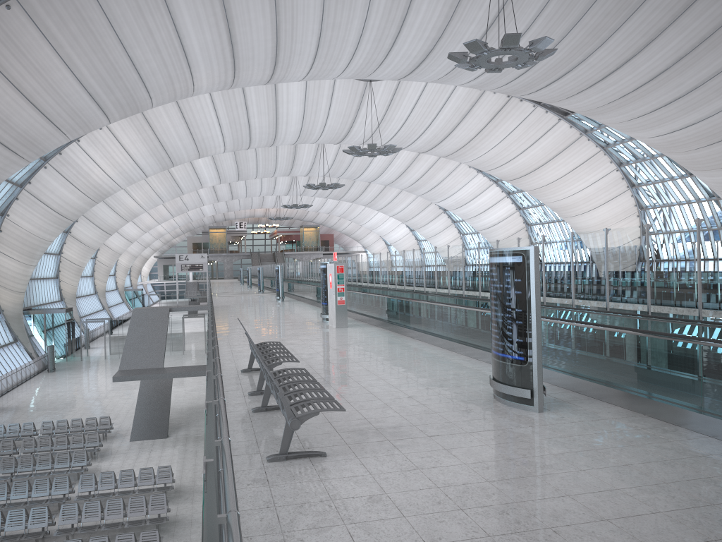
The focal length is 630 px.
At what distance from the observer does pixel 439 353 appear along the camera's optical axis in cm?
1193

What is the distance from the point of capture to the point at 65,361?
48.4m

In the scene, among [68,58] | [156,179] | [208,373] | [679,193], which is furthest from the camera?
[156,179]

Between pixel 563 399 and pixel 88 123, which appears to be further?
pixel 88 123

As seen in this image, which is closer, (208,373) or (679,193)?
(208,373)

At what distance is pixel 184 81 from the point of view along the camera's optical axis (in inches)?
1130

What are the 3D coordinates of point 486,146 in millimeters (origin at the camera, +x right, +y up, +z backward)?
(10047, 9934, -49914)

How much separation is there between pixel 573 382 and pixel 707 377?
7.21 feet

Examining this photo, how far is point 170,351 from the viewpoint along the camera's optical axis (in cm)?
5017

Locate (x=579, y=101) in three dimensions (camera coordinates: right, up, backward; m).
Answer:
(12.51, 9.69, -35.72)

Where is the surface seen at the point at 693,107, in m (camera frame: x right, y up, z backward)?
(17.66, 8.67, -33.21)

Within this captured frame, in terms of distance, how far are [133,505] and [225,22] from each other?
1864cm

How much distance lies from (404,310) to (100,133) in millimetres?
31548

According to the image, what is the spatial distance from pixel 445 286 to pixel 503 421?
10252 millimetres

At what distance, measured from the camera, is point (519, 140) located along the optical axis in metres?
48.6

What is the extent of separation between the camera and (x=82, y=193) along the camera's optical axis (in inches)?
1703

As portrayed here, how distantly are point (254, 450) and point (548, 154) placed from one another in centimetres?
4756

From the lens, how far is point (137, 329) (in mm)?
27854

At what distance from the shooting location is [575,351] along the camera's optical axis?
8266 mm

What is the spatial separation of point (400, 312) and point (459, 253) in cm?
214

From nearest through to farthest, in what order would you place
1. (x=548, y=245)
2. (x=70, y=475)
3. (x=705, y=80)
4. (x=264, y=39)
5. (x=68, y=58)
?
(x=548, y=245) < (x=70, y=475) < (x=68, y=58) < (x=264, y=39) < (x=705, y=80)

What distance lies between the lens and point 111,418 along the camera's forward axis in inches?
1142

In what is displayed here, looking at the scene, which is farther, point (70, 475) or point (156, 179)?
point (156, 179)
